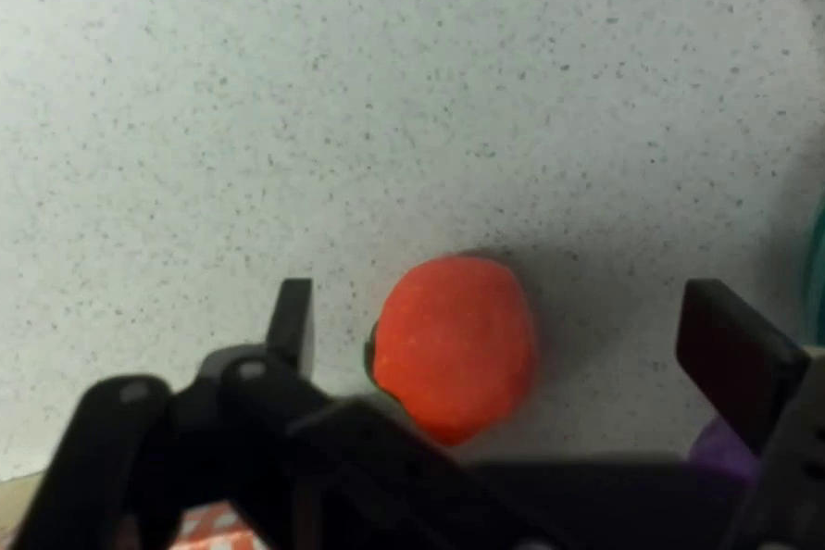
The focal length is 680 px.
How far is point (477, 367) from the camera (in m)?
0.199
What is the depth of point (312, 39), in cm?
22.4
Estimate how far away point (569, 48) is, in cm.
21.7
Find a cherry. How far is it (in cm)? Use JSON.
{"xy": [454, 346], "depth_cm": 20.0}
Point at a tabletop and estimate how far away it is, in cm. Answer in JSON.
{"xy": [133, 143], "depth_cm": 23.9}
